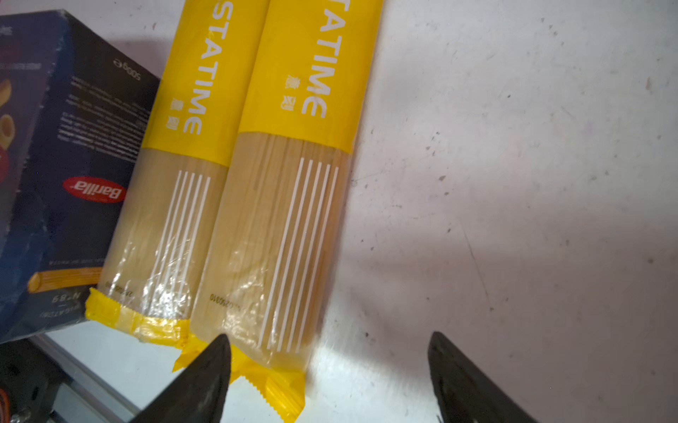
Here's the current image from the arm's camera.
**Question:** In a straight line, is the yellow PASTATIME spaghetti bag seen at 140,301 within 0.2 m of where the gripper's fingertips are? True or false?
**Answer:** true

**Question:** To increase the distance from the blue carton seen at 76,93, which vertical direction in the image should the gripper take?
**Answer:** down

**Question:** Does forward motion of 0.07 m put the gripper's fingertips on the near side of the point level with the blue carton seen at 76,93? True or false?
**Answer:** true

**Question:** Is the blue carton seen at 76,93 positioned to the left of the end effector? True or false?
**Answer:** true

